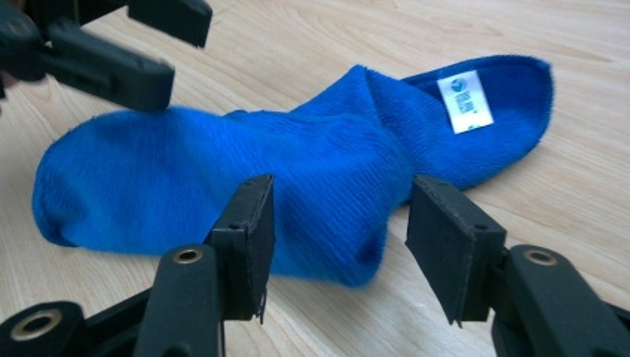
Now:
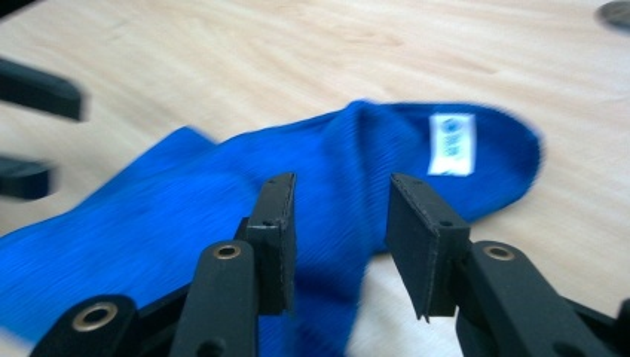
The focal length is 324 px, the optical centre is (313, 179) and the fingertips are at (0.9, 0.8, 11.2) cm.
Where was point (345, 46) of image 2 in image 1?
[443, 35]
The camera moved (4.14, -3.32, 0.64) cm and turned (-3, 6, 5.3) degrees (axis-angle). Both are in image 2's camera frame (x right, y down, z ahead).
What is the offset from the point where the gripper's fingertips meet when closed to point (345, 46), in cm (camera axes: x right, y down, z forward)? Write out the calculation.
In image 1: (443, 35)
Lens distortion: small
With the camera's turn undone = (443, 35) rotated by (3, -6, -5.3) degrees = (394, 10)
Disparity in x = 394 - 345 = 49 px
Pixels from centre = 394 - 313 = 81 px
Depth = (focal length · move right - pixels from centre · move ahead) / disparity = (324 · 4.14 - 81 · 0.64) / 49 = (1341.36 - 51.84) / 49 = 1289.52 / 49 = 26.3 cm
Right of the camera = (x - centre x) · depth / focal length = (345 - 313) · 26.3 / 324 = 2.6 cm
Down from the camera = (y - centre y) · depth / focal length = (46 - 179) · 26.3 / 324 = -10.8 cm
From the fingertips = (right, down, depth) - fingertips = (2.6, -10.8, 26.3) - (0.9, 0.8, 11.2) = (1.7, -11.6, 15.1) cm
Would closing now pinch that exact spot? no
